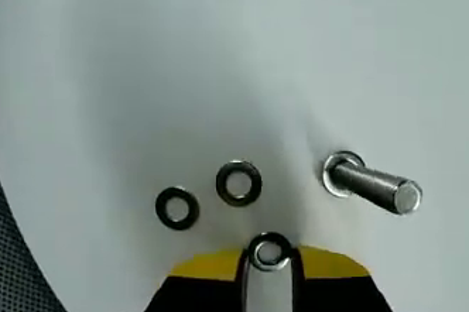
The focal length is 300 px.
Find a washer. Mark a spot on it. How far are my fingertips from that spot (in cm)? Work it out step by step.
Where the fingertips would meet: at (280, 239), depth ≈ 12.8 cm
Washer: at (236, 167), depth ≈ 12.5 cm
Ahead = object depth − fingertip depth = 12.5 − 12.8 = -0.3 cm
Right of the fingertips ≈ -1.9 cm
Down from the fingertips ≈ -3.5 cm
Distance = √(ahead² + right² + down²) = √((-0.3)² + (-1.9)² + (-3.5)²) = 4.0 cm
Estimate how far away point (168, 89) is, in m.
0.126
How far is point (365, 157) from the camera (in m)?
0.127
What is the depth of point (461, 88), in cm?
13.0
